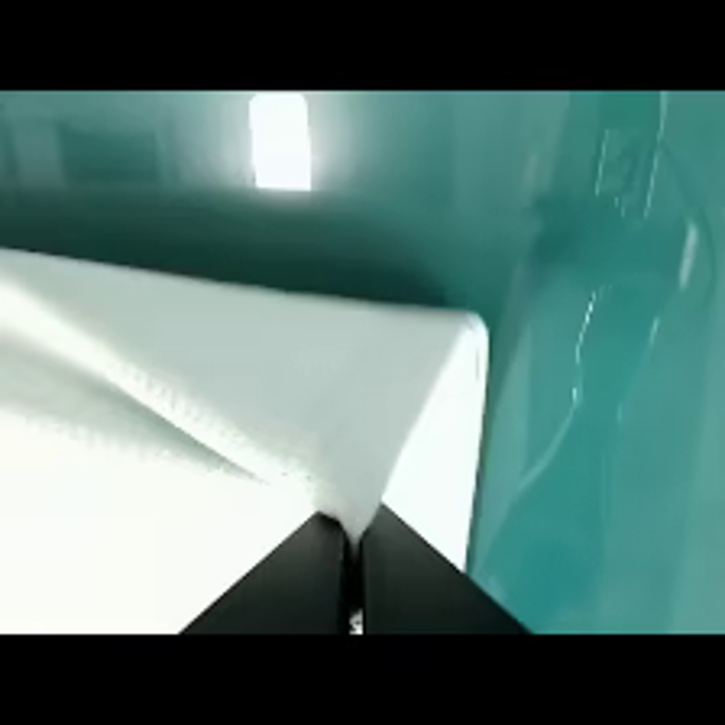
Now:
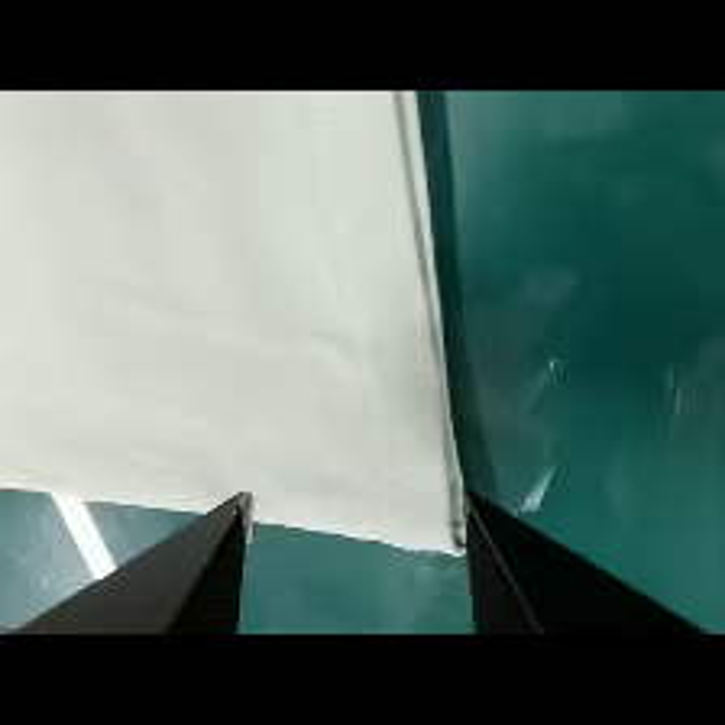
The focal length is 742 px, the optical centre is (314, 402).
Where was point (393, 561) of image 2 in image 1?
out of view
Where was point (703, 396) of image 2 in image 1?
out of view
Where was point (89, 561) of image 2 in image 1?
out of view
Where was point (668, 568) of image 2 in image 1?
out of view
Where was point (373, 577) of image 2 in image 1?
out of view
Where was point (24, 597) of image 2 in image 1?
out of view
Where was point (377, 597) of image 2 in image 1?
out of view
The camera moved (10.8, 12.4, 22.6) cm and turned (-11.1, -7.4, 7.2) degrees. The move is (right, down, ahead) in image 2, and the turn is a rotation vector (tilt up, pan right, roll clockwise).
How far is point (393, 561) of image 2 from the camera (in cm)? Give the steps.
Match in image 1: out of view, so can't triangulate
Estimated depth ~ 22.8 cm
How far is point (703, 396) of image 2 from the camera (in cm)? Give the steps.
Match in image 1: out of view, so can't triangulate
Estimated depth ~ 16.2 cm
